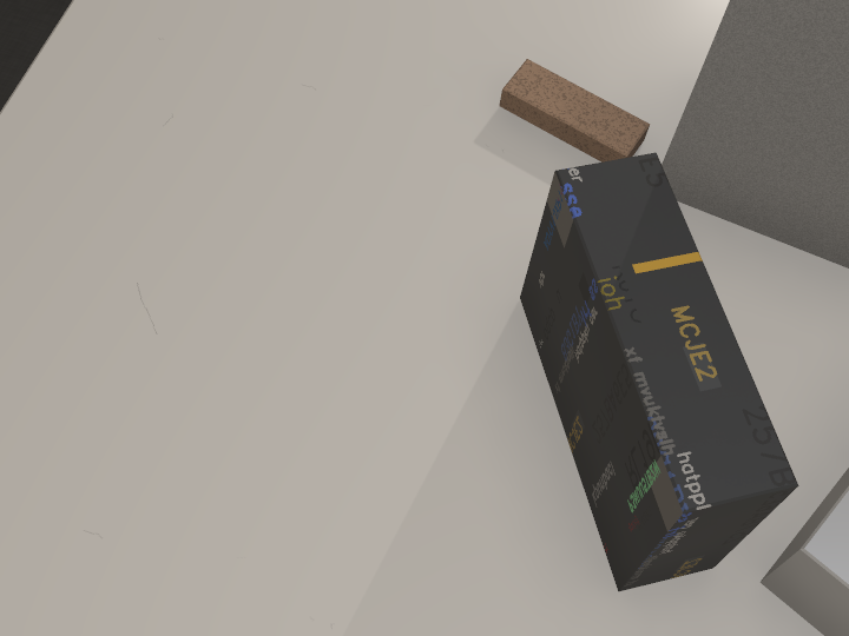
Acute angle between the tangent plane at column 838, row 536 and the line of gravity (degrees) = 90°
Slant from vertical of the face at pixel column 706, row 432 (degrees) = 90°
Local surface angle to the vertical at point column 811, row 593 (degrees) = 0°
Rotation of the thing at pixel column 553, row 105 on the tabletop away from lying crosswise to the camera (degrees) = 33°
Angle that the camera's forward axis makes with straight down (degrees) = 28°
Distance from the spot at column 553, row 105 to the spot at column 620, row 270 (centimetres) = 14.7 centimeters
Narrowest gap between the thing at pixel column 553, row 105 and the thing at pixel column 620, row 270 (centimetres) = 5.5 centimeters
